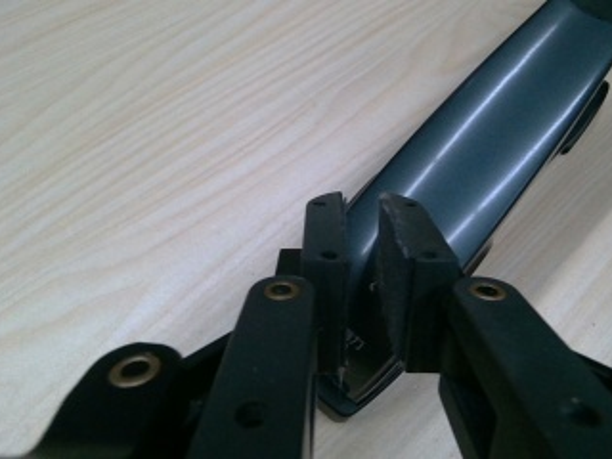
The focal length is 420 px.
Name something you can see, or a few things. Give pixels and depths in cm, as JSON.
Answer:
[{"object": "stapler", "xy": [490, 123], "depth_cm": 14.4}]

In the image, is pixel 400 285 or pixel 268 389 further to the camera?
pixel 400 285

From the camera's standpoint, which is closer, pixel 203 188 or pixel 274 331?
pixel 274 331

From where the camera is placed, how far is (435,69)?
0.797 ft

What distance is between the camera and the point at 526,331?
0.06 metres

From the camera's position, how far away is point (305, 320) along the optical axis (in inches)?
2.58

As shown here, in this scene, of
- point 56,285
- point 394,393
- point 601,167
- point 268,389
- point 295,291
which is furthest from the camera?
point 601,167

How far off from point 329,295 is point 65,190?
176 millimetres

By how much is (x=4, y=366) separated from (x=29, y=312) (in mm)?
21

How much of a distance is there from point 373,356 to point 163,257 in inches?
4.29

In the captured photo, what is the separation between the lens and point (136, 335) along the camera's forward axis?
0.17 m

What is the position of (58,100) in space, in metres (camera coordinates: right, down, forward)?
(-0.133, -0.069, 0.229)

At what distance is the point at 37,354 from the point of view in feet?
0.56

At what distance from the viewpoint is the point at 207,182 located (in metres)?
0.21

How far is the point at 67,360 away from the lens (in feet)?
0.55

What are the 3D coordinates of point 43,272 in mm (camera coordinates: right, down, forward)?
(-114, 19, 185)

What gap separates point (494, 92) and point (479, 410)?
120 mm

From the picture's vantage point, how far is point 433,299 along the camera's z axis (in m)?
0.08
